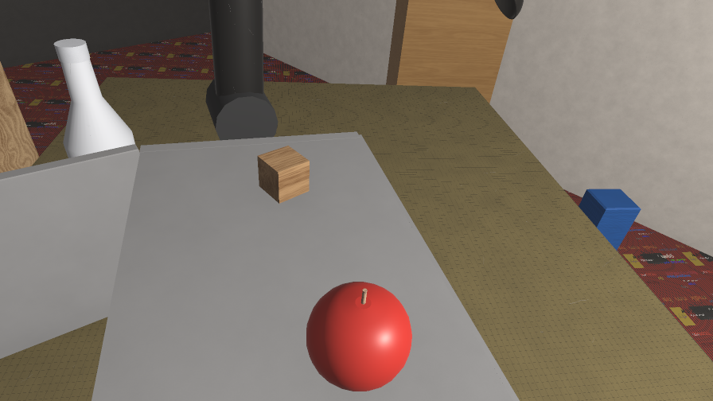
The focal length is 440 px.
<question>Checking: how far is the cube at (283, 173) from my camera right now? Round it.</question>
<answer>I'd estimate 39 cm.</answer>
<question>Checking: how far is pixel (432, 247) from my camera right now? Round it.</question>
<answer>It's 71 cm away.</answer>
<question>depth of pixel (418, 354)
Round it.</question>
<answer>Estimated at 29 cm.</answer>
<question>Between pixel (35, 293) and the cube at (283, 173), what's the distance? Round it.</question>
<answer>32 cm or so.</answer>
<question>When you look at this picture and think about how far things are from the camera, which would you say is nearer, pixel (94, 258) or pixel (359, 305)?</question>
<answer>Going with pixel (359, 305).</answer>
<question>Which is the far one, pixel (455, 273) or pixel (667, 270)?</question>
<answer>My answer is pixel (667, 270).</answer>
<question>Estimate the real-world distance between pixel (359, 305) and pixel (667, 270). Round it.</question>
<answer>Best guess: 222 cm.</answer>
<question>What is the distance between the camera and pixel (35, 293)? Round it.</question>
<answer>Its depth is about 48 cm.</answer>
